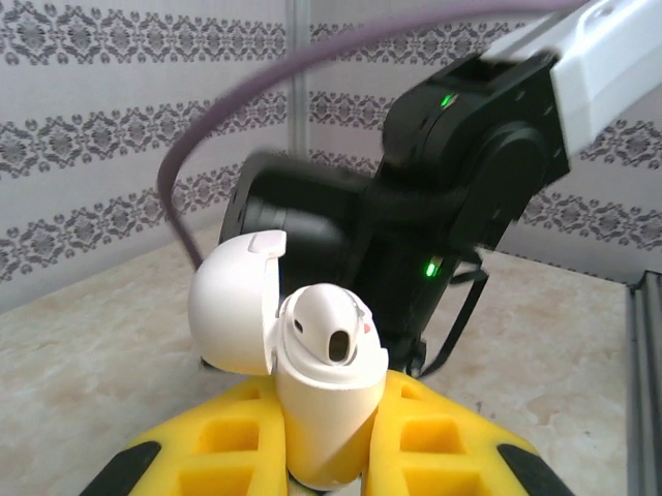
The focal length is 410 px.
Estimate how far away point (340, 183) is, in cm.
18.4
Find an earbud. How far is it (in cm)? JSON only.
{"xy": [325, 324], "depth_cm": 7.0}
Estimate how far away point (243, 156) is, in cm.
86.5
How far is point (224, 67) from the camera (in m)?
0.766
